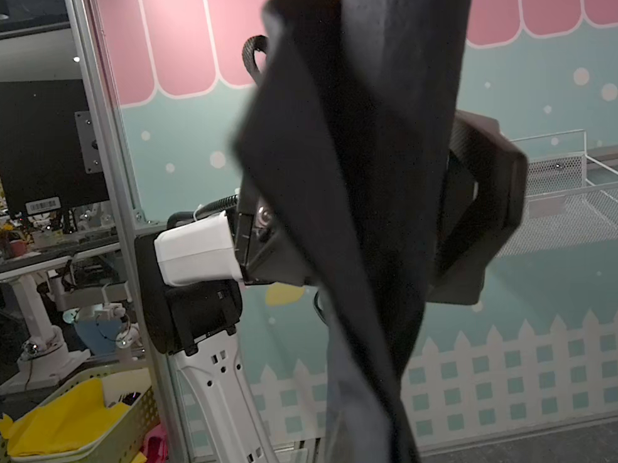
> What's farther from the viewpoint: the point at column 508, row 371 or the point at column 514, row 50?
point at column 508, row 371
> How far do you reckon the point at column 508, row 371 is from the point at column 13, row 429 in centimetres? Number only.
85
> how far the point at column 474, row 454 from the point at column 568, row 60
Measure in centimetres. Number only.
64
> Please identify which of the point at column 474, row 454 and the point at column 13, row 429 is nearest the camera.
point at column 474, row 454
> What is the distance between the camera and the point at column 568, row 60 in centimetres? Number only.
64
